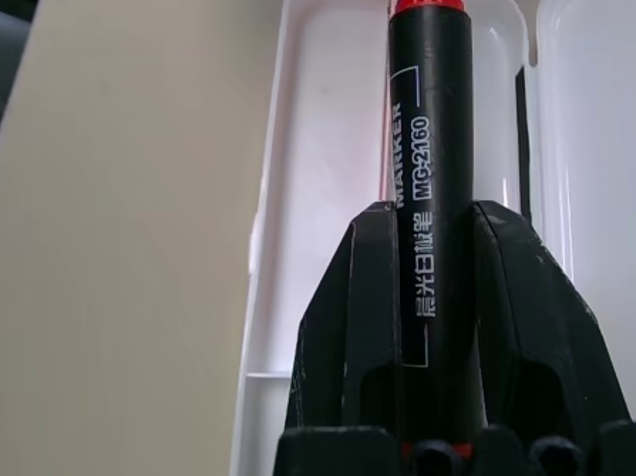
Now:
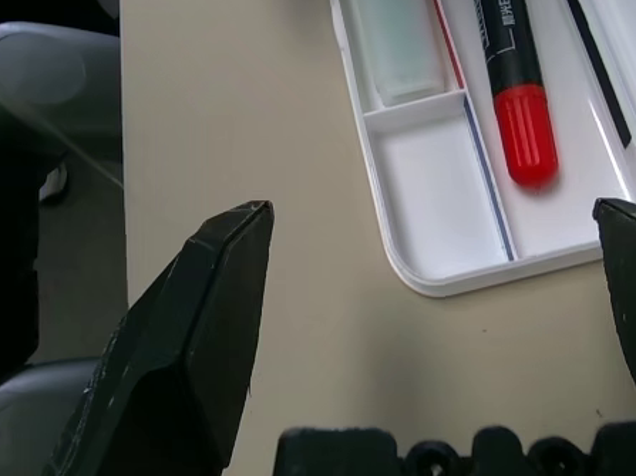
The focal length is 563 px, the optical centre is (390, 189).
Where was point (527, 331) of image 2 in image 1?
out of view
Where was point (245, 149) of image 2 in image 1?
[98, 367]
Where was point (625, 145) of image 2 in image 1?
out of view
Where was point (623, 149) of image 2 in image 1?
out of view
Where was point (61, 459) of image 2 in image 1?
on the gripper
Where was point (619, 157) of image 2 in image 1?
out of view
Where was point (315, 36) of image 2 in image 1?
[226, 237]
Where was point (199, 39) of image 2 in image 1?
[88, 196]
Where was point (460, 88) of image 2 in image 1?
hidden
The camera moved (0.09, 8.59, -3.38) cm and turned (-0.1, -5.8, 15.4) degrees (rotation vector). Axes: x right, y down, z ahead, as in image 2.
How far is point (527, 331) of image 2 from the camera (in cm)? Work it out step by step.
In image 1: out of view, so can't triangulate
Depth ≈ 17.5 cm
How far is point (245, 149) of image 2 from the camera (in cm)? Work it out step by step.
In image 1: (98, 367)
Lens distortion: small
With the camera's turn undone = (98, 367) rotated by (0.1, 5.8, -15.4) degrees = (221, 419)
Shift in y = 419 − 149 = 270 px
Pixels from centre = 419 − 189 = 230 px
Depth = (focal length × move down − pixels from centre × move ahead) / shift = (563 × 8.59 − 230 × (-3.38)) / 270 = (4836.17 − (-777.4)) / 270 = 5613.57 / 270 = 20.8 cm
